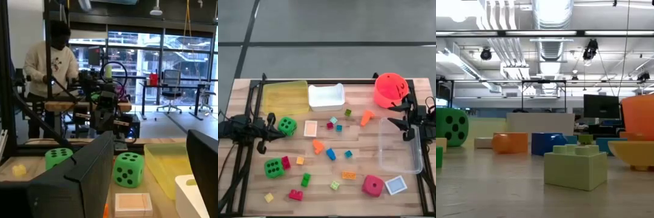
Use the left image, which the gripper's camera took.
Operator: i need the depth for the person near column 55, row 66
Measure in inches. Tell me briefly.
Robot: The person near column 55, row 66 sits 71.2 inches from the camera.
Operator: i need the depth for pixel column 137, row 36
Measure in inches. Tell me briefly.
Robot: Pixel column 137, row 36 sits 171.5 inches from the camera.
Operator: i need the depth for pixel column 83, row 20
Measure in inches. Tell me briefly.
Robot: Pixel column 83, row 20 sits 170.5 inches from the camera.
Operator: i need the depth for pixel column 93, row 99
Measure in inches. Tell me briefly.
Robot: Pixel column 93, row 99 sits 26.3 inches from the camera.
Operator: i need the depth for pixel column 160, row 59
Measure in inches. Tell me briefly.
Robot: Pixel column 160, row 59 sits 173.7 inches from the camera.
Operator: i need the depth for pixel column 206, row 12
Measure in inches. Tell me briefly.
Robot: Pixel column 206, row 12 sits 164.3 inches from the camera.
